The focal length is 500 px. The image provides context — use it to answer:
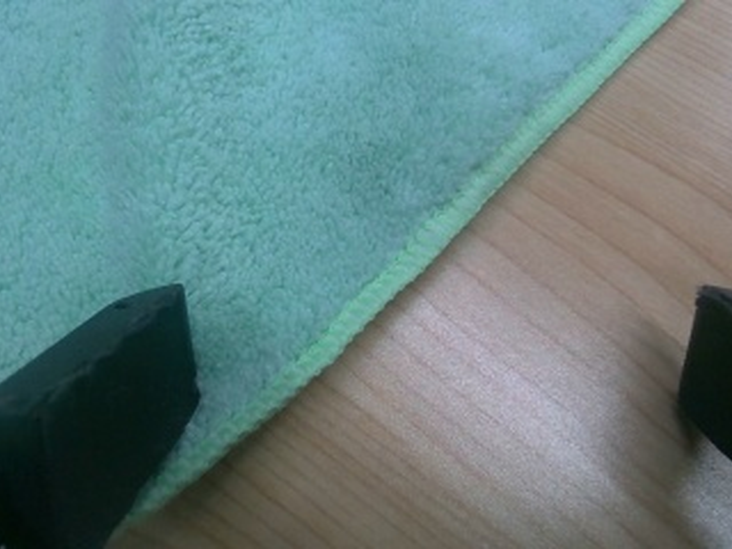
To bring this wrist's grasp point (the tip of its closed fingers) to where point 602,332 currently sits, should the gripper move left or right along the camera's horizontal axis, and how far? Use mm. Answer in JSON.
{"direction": "right", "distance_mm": 33}

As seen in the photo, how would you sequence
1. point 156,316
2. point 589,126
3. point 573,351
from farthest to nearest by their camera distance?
point 589,126 → point 573,351 → point 156,316

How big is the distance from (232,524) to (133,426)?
1.27 inches

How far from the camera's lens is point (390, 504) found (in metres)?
0.089

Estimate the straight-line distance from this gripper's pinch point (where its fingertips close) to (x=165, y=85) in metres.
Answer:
0.078

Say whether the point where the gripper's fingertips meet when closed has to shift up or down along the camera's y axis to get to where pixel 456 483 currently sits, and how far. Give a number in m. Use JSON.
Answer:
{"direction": "down", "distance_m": 0.030}

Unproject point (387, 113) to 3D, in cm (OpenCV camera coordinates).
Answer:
(0.5, -3.5, 10.7)

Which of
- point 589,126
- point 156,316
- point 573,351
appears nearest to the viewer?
point 156,316

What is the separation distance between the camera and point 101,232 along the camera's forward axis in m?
0.101

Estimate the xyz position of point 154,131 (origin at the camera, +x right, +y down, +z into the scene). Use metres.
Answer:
(-0.045, -0.031, 0.109)

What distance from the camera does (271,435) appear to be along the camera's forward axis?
0.311 feet

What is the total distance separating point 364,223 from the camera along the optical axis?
0.099 m

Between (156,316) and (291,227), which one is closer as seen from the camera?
(156,316)

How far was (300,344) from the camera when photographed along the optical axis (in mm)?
90

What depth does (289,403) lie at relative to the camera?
95 millimetres

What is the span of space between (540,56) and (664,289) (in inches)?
2.40

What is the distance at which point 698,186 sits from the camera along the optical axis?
11.0 centimetres

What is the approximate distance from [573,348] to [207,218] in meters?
0.078

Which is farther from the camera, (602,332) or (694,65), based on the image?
(694,65)

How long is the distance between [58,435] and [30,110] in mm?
89

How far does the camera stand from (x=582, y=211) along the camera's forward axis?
0.109m

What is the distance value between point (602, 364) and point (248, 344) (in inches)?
2.70

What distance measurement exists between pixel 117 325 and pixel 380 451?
50 millimetres

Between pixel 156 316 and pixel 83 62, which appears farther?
pixel 83 62

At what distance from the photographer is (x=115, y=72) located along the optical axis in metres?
0.116

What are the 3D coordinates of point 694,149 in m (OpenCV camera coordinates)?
(0.079, -0.030, 0.114)

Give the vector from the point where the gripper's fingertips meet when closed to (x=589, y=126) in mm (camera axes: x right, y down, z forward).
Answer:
(40, -45, 7)
